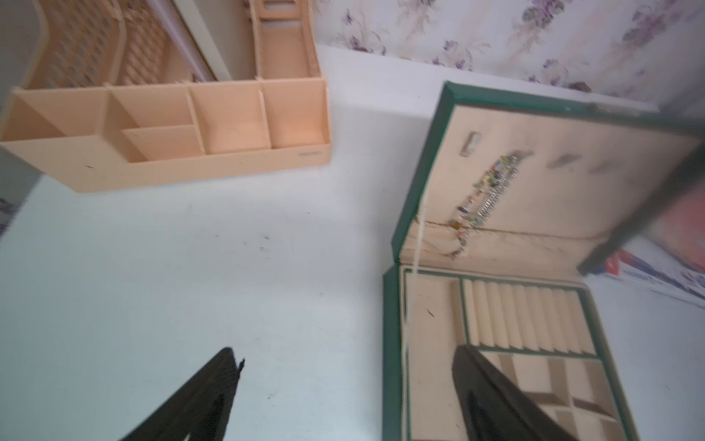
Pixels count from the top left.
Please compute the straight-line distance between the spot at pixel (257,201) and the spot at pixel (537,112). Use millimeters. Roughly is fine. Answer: 313 mm
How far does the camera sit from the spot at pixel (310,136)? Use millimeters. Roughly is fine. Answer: 387 mm
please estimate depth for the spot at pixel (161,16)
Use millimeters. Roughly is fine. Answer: 231 mm
